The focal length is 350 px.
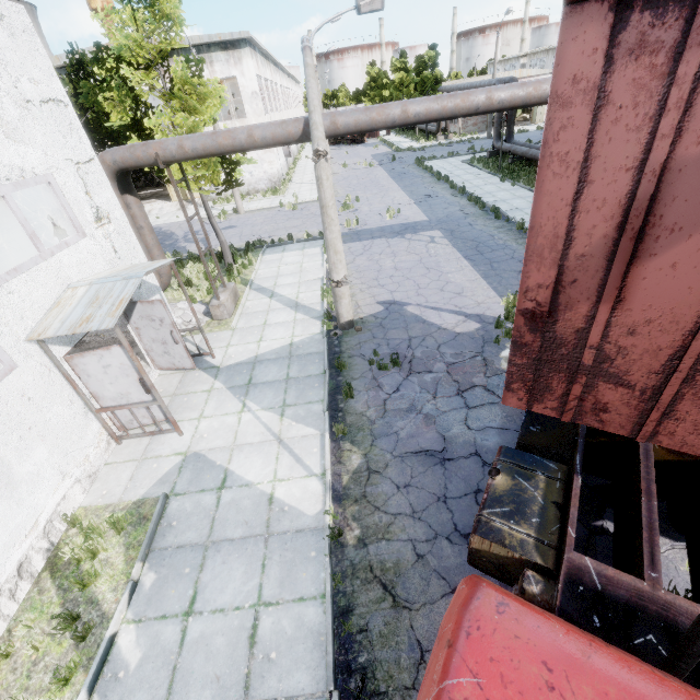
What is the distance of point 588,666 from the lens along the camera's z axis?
1.36 meters

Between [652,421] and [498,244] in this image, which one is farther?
[498,244]

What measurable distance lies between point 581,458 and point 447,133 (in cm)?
4774

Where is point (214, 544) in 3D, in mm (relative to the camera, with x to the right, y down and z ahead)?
(-2231, 3207, 5781)

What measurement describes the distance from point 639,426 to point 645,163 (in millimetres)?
1900

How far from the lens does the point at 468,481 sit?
6.09m

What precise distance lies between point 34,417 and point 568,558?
8.13m

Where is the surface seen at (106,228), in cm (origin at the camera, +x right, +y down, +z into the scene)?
(-602, -302, 866)

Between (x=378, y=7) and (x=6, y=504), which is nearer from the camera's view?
(x=6, y=504)

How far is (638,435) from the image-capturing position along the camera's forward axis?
2.67 meters

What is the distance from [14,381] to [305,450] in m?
5.09

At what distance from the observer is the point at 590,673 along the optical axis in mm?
1346

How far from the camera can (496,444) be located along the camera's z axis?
6590mm

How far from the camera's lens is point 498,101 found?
9.11m

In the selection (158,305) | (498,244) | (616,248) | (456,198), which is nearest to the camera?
(616,248)

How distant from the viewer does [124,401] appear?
25.3 ft

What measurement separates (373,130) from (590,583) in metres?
10.3

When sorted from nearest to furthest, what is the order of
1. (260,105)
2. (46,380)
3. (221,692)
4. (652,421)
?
(652,421) → (221,692) → (46,380) → (260,105)

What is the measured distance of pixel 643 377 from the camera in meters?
2.40

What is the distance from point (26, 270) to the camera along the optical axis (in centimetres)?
635

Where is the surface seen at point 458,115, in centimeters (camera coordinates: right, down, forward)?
(289, -624, 930)

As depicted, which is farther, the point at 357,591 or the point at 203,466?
the point at 203,466

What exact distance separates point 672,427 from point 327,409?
6.14 meters
